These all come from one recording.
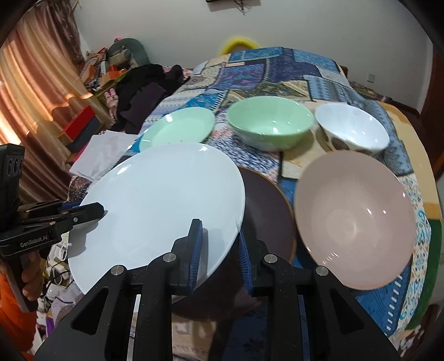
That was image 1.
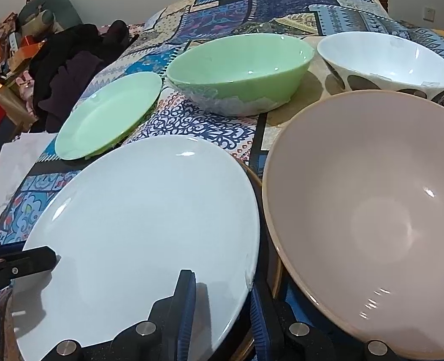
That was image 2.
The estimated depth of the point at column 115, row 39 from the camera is 28.7 in.
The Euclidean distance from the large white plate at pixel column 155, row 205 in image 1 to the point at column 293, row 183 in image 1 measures 6.4 in.
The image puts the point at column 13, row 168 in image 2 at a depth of 24.5 in.
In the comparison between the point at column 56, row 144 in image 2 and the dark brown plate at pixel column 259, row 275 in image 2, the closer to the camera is the dark brown plate at pixel column 259, row 275 in image 2.
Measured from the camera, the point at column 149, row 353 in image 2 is 2.4 in away.
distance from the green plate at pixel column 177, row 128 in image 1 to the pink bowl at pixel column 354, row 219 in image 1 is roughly 15.4 in
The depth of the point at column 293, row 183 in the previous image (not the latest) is 7.9 in.
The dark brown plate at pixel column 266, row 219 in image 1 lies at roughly 6.8 in from the camera.
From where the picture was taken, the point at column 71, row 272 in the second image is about 5.8 in away.
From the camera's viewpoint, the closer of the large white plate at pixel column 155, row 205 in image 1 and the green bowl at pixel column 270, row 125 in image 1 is the large white plate.
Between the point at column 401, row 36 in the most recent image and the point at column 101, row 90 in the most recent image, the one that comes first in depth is the point at column 401, row 36 in the most recent image.
